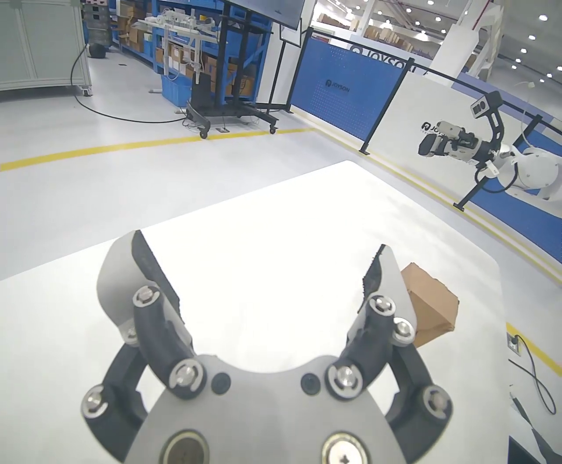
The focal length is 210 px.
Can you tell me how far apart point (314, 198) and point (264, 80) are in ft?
10.181

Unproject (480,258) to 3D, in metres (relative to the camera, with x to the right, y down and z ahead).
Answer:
(0.628, 0.065, 0.586)

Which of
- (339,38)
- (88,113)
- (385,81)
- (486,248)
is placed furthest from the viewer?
(339,38)

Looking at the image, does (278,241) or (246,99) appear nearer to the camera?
(278,241)

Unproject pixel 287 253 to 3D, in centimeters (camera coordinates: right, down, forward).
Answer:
(3.3, 3.1, 37.2)

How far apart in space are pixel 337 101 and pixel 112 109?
2839 mm

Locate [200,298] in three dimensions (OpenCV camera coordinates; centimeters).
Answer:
(-8.7, 8.0, 26.9)

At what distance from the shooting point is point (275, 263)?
0.348m

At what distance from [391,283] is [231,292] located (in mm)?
229

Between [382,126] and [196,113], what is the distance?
7.727ft

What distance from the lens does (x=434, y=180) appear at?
2.574 meters

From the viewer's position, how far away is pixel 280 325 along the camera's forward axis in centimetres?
27.6

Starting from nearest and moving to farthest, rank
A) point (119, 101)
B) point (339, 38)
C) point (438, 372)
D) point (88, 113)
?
point (438, 372), point (88, 113), point (119, 101), point (339, 38)

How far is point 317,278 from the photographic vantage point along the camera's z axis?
353 mm

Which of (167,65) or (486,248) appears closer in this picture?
(486,248)

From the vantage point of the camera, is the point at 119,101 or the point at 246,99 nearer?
the point at 119,101

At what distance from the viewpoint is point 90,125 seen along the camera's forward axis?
5.538 ft

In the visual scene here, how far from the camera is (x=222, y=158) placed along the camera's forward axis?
71.68 inches

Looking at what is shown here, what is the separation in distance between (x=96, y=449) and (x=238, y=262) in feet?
0.789

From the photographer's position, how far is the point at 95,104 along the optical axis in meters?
2.005

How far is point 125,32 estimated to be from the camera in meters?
3.603

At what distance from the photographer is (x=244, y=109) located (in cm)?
245.7

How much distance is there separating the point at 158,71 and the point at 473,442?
4.682m
